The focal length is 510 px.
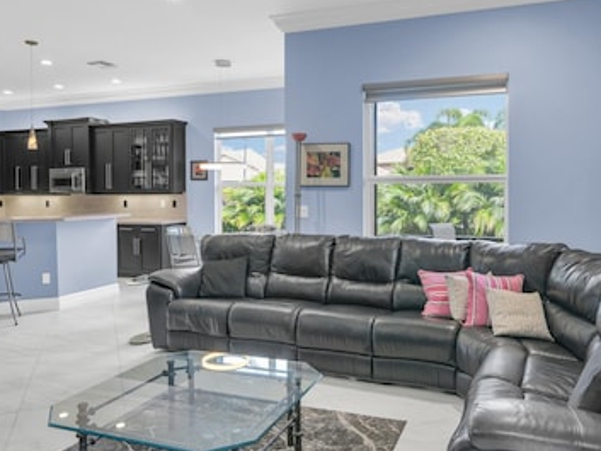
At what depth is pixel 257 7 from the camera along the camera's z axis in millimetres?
4656

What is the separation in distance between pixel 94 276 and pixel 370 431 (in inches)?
185

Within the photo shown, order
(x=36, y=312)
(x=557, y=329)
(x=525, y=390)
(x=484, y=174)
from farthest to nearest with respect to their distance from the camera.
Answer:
(x=36, y=312)
(x=484, y=174)
(x=557, y=329)
(x=525, y=390)

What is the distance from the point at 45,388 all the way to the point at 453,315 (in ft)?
9.05

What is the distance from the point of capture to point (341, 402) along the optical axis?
320 cm

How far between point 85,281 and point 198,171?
238cm

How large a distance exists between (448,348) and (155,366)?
1.73 m

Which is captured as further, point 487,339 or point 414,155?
point 414,155

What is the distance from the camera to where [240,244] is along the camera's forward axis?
447 centimetres

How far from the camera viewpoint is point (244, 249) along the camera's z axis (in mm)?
4442

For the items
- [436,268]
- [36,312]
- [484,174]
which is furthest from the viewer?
[36,312]

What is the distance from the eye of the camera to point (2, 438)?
9.42ft

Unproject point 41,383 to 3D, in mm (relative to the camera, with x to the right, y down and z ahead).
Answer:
(-1751, 1068, 3670)

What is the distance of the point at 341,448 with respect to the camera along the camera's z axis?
8.63 ft

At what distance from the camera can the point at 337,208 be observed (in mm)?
5032

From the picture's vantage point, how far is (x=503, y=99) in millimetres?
4380

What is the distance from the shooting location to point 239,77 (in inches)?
290

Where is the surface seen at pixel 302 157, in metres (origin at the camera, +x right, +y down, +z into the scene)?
(0.03, -0.69, 5.08)

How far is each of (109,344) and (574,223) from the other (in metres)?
4.07

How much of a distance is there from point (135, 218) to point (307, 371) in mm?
6302

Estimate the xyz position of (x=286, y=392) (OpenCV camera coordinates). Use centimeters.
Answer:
(-6, 78, 246)

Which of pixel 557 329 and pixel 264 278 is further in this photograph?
pixel 264 278

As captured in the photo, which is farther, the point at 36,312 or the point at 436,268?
the point at 36,312
